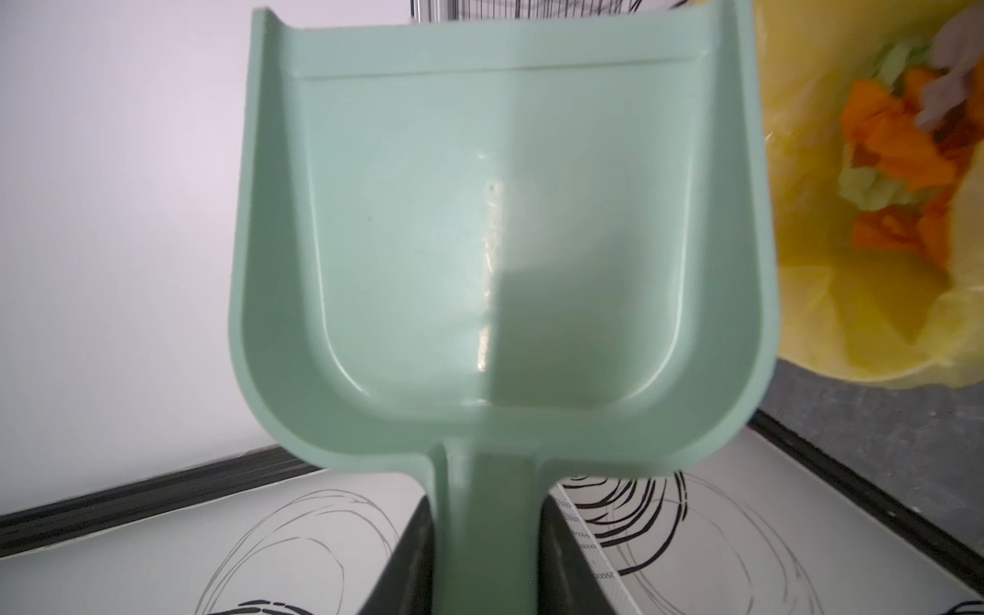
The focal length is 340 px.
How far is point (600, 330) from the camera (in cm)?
11.6
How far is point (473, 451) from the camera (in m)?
0.09
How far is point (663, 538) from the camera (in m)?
0.40
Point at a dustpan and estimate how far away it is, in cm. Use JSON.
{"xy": [500, 240], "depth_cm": 11.8}
